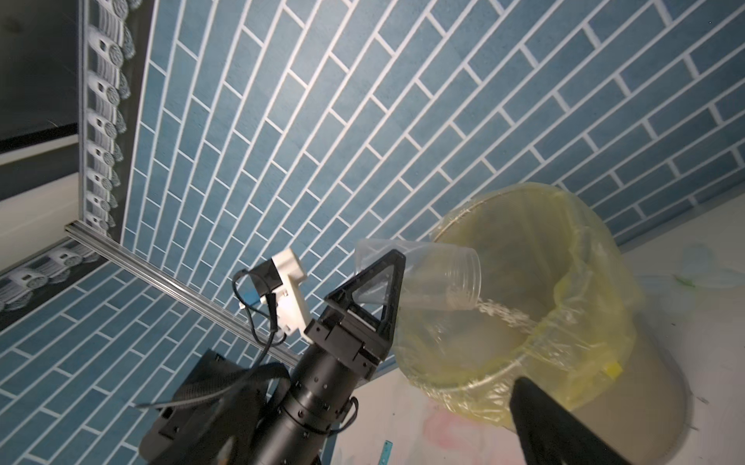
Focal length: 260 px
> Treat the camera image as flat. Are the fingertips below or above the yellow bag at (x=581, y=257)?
Below.
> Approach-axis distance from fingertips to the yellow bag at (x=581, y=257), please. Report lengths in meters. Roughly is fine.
Approximately 0.12 m.
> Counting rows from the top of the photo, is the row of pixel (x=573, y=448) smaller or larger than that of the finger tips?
Larger.
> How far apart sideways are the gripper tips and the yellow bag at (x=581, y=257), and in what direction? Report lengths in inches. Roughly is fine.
6 in to the right.
